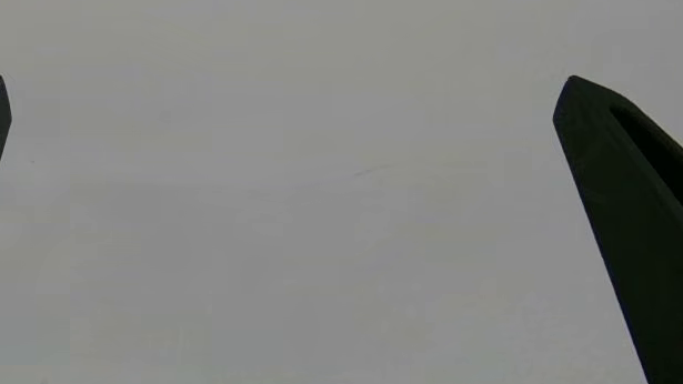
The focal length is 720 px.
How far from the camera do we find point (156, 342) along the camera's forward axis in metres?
0.26

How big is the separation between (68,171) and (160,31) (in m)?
0.11

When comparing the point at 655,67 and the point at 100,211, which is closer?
the point at 100,211

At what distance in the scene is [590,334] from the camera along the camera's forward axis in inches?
11.26

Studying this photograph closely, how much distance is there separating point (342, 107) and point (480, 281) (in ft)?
0.35

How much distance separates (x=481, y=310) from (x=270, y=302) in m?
0.08

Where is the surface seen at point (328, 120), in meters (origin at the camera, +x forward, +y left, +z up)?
(0.344, 0.008, 0.034)

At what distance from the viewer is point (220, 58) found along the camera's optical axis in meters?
0.37

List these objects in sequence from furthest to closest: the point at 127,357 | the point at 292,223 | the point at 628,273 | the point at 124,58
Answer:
the point at 124,58
the point at 292,223
the point at 127,357
the point at 628,273

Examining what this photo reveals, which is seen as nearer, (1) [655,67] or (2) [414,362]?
(2) [414,362]

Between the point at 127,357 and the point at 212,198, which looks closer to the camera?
the point at 127,357

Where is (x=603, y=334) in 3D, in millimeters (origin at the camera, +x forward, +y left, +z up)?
(287, -93, -51)

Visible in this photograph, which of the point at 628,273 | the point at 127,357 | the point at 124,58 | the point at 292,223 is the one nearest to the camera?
the point at 628,273

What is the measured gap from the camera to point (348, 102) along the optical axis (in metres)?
0.35

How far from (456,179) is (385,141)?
0.04 meters

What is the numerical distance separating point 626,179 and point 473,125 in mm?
240

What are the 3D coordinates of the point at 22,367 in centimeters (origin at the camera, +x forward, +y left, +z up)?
(24.8, 11.5, -6.4)

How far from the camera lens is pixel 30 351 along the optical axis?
0.25m

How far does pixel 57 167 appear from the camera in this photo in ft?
1.01

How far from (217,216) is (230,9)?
0.499 ft

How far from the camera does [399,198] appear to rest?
0.32 meters

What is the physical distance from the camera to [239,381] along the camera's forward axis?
256 mm

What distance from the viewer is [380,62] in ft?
1.24
